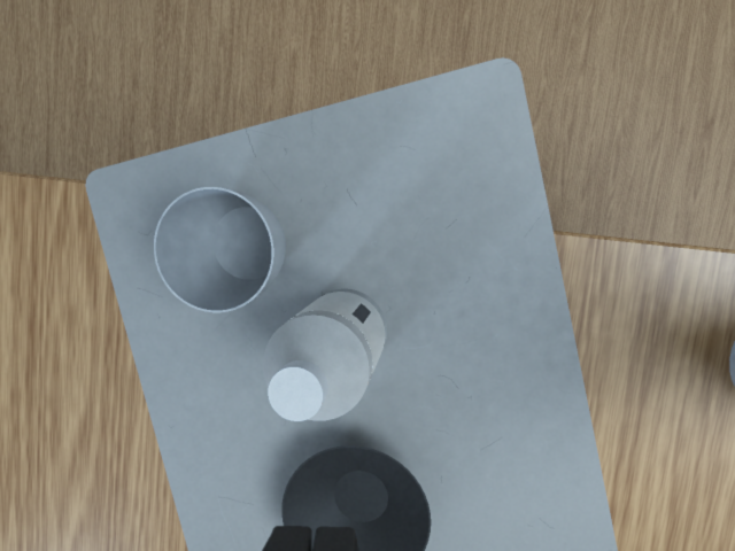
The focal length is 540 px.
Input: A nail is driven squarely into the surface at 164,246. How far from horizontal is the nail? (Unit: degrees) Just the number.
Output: 3
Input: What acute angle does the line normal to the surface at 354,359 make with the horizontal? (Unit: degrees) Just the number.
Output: 34
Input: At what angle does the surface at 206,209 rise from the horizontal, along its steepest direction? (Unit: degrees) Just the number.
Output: 76
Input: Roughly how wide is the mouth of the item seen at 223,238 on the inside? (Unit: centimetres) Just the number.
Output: 8.3
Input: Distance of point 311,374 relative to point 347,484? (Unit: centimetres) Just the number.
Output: 20.6
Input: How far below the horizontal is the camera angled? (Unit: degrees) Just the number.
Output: 79
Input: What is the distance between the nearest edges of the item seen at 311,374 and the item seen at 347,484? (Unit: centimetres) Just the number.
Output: 4.9
